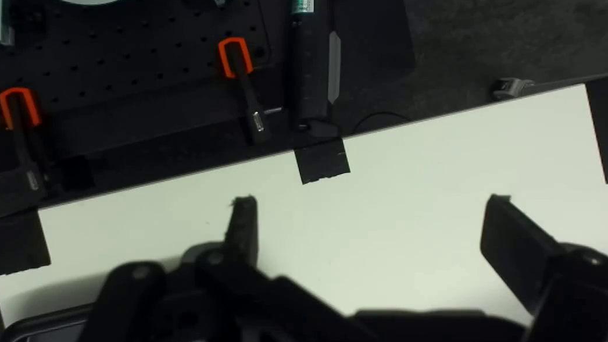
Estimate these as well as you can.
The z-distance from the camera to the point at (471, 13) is 1243 mm.
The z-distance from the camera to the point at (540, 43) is 1289 mm.
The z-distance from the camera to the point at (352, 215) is 434 mm.
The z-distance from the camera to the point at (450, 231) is 454 mm.
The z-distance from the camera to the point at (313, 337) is 82 mm.
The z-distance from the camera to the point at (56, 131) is 412 mm.
